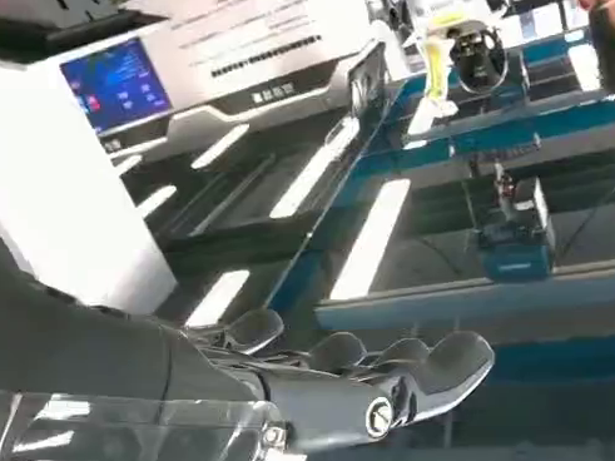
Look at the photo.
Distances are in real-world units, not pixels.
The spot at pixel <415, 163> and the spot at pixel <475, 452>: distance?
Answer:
Roughly 303 cm.
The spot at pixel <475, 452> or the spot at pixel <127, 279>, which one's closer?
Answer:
The spot at pixel <475, 452>.
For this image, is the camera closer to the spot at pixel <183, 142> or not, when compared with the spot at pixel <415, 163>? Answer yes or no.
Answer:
No.
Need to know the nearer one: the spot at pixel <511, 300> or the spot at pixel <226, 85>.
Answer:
The spot at pixel <511, 300>.
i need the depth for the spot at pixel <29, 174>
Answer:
Roughly 352 cm.
